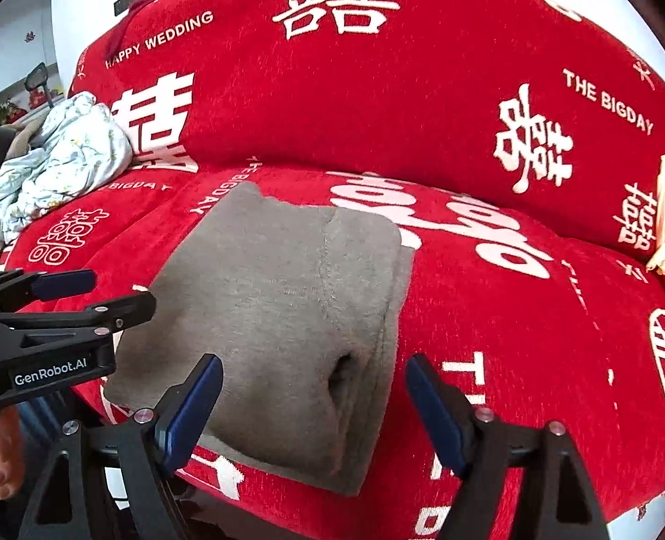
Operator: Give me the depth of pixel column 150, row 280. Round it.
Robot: I'd estimate 11 inches.
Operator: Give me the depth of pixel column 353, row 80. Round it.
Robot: I'd estimate 16 inches.
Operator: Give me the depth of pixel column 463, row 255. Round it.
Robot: I'd estimate 13 inches.
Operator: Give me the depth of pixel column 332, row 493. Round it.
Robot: I'd estimate 6 inches.
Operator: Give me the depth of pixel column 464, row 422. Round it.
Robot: I'd estimate 3 inches.
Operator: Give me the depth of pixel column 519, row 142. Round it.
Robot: I'd estimate 15 inches.
